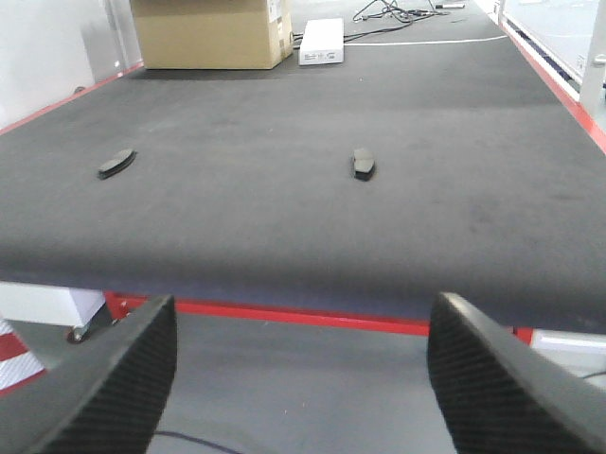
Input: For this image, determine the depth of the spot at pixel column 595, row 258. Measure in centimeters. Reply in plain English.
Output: From the lens, the spot at pixel column 595, row 258 is about 55.1 centimeters away.
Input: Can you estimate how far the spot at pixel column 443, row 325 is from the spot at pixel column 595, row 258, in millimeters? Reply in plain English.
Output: Between the spot at pixel column 595, row 258 and the spot at pixel column 443, row 325, the distance is 539 millimeters.
